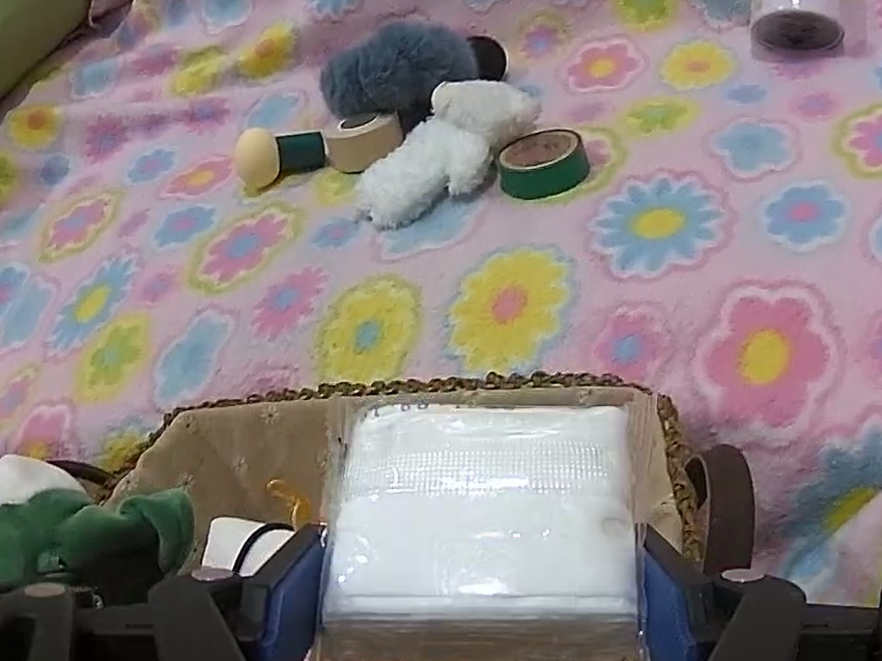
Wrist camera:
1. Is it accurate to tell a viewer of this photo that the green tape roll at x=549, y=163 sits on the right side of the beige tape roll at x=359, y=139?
yes
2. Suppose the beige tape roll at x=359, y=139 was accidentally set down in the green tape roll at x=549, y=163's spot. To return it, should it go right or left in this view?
left
